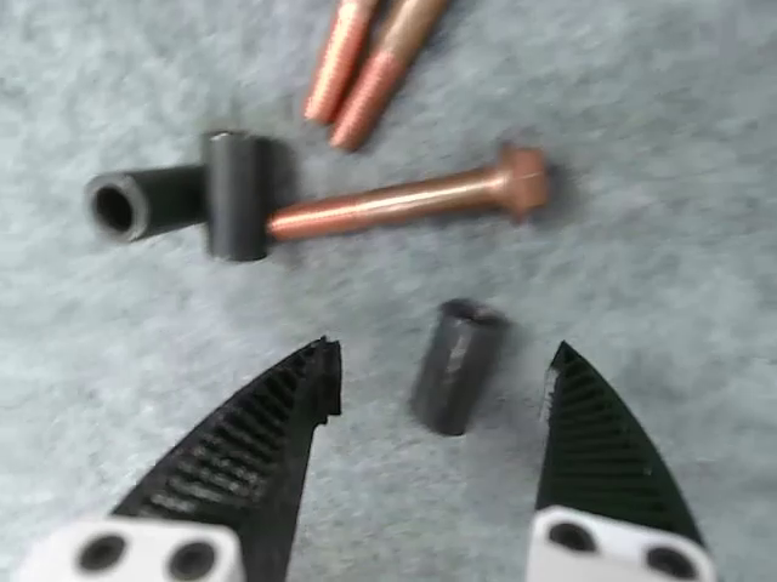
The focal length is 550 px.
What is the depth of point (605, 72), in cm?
12.3
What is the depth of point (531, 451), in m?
0.152
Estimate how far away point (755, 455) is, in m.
0.138
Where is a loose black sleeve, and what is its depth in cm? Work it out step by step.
Position in the image: (455, 365)
Endpoints: (437, 433), (478, 304)
Size in the image = sqrt((478 - 437)^2 + (433 - 304)^2) = 135 px
Physical size: about 3.6 cm
Depth = focal length * physical size / size in the image = 550 * 3.6 / 135 = 14.7 cm
